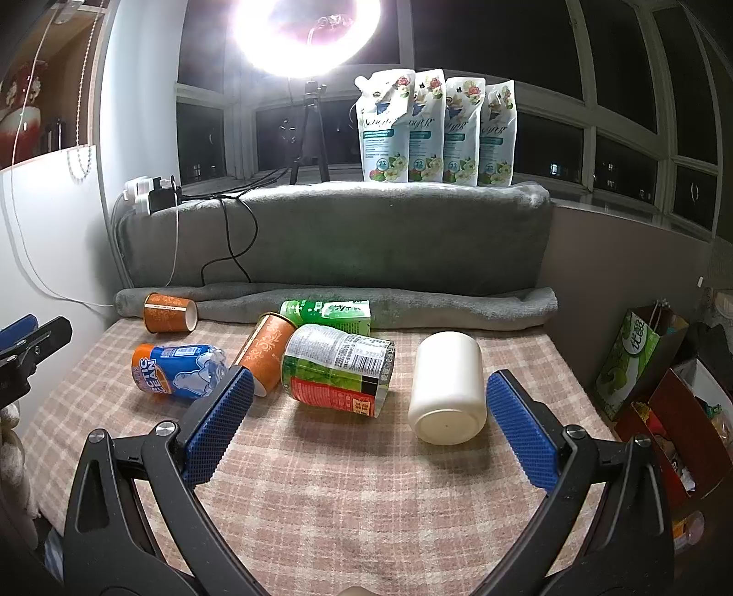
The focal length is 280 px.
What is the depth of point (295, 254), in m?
0.423
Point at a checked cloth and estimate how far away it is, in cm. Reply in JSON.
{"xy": [348, 495], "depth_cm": 18.8}
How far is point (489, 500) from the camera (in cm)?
17.0
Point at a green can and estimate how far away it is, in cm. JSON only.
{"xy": [328, 313], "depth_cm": 35.0}
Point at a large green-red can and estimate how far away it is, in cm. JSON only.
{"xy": [338, 369], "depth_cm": 24.0}
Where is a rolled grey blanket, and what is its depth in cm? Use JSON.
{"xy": [412, 303], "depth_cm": 39.0}
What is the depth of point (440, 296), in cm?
38.7
